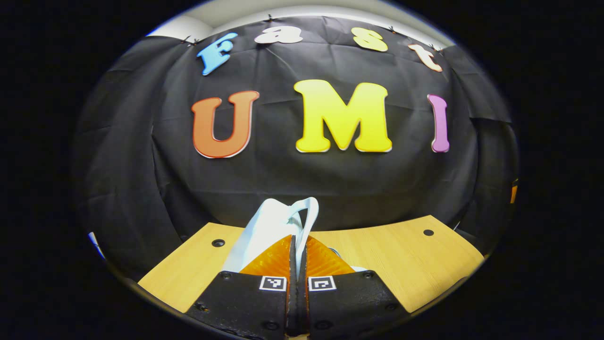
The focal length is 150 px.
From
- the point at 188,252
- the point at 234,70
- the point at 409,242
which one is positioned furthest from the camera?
the point at 234,70

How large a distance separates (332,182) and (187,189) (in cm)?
62.2

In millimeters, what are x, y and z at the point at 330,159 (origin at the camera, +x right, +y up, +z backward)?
(96, 50, -485)

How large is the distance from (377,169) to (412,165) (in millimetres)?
161

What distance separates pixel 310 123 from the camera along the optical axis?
471 millimetres

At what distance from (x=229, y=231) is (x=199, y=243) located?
0.149 metres

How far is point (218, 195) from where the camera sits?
0.537 m

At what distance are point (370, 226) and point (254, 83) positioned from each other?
2.601ft

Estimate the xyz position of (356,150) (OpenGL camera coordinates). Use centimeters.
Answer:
(18.6, 8.4, -47.3)

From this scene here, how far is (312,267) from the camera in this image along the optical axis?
0.266 ft

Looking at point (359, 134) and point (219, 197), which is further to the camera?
point (219, 197)

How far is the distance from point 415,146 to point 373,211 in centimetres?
33.4

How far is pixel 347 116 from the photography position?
45.6 cm

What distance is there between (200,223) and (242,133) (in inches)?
20.79

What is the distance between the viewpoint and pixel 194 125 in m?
0.503

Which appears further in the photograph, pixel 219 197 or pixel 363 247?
pixel 219 197

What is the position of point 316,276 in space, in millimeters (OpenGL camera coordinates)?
(9, -69, -69)

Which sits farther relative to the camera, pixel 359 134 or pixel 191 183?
pixel 191 183

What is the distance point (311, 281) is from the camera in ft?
0.198

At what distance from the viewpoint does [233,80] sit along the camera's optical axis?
18.60 inches

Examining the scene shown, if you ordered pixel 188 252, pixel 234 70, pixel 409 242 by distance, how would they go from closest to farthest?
1. pixel 188 252
2. pixel 409 242
3. pixel 234 70

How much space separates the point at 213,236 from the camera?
0.478 metres

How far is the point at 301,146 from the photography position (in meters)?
0.485
